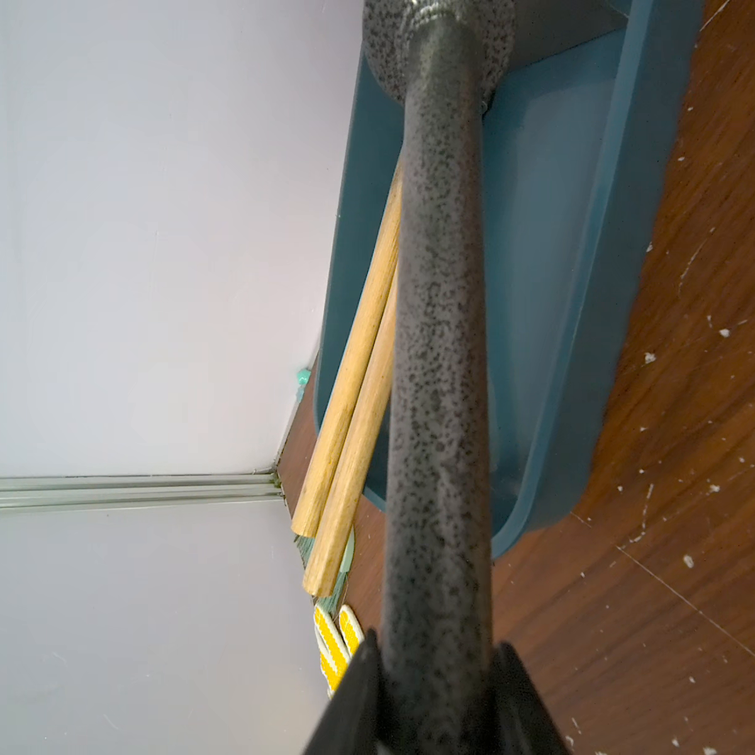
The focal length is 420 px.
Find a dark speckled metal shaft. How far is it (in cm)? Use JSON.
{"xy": [436, 633], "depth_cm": 6.7}
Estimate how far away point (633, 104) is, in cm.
15.4
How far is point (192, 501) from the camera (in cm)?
62.1
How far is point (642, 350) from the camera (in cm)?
21.1
